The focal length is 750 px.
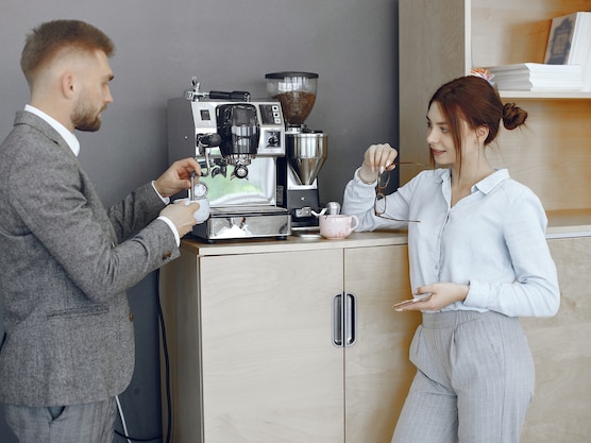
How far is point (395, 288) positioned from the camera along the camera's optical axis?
228 cm

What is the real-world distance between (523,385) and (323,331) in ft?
1.87

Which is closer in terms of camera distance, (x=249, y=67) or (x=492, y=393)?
(x=492, y=393)

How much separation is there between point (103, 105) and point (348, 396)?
3.61ft

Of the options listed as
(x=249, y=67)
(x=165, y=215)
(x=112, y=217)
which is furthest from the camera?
(x=249, y=67)

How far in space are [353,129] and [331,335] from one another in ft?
3.08

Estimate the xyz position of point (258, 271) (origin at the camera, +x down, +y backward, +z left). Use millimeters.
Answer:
(139, -2090, 102)

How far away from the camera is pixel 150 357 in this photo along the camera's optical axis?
8.59 feet

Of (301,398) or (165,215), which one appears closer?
(165,215)

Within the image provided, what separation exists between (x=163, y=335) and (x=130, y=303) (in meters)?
0.18

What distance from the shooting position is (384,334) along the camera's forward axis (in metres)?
2.27

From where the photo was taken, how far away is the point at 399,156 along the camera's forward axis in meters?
2.85

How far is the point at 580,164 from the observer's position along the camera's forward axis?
3061mm

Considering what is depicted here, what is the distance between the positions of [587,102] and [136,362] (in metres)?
2.03

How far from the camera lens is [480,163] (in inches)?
82.2

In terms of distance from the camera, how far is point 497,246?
1980 mm

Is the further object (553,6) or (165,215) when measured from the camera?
(553,6)

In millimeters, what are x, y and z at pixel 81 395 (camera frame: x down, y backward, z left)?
(391, -1676, 480)

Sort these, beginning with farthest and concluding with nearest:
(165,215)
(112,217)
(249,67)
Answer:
1. (249,67)
2. (112,217)
3. (165,215)

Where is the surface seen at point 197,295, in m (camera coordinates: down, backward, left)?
(0.20, -2.06, 0.27)

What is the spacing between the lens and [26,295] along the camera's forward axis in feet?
5.49

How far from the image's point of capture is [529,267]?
1920 millimetres

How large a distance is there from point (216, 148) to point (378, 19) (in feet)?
3.40
